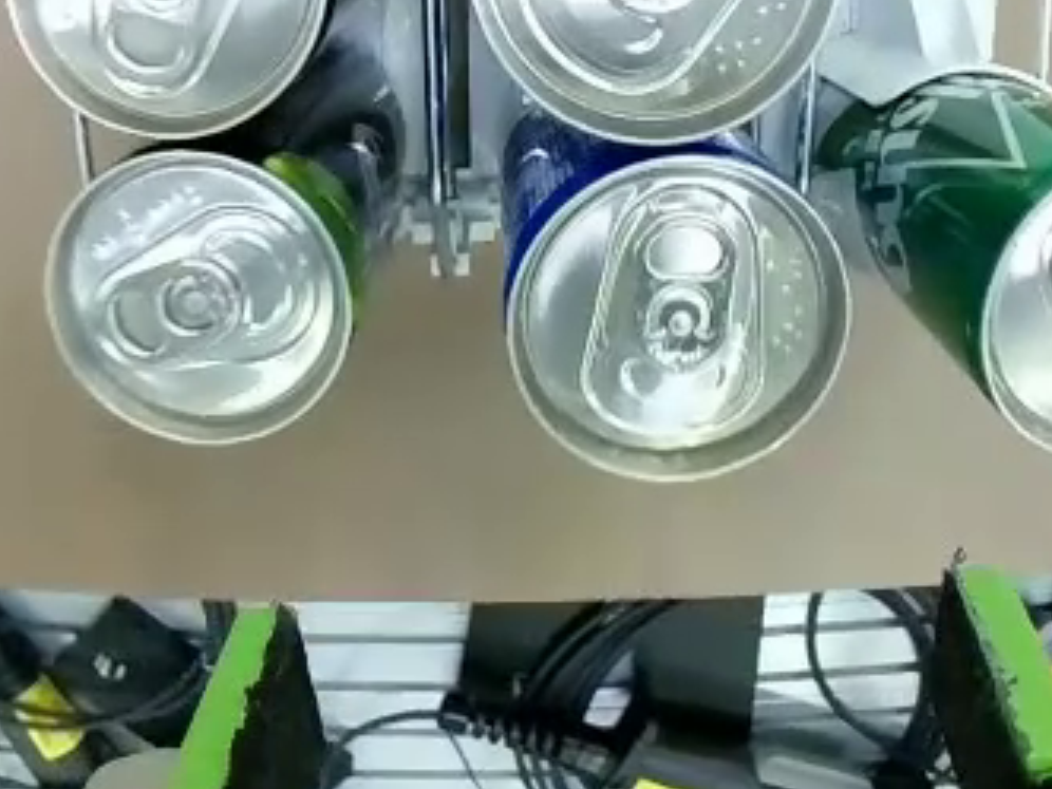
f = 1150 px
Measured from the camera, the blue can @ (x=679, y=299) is 16.4 centimeters away.
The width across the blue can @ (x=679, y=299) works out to 5.0 centimeters.
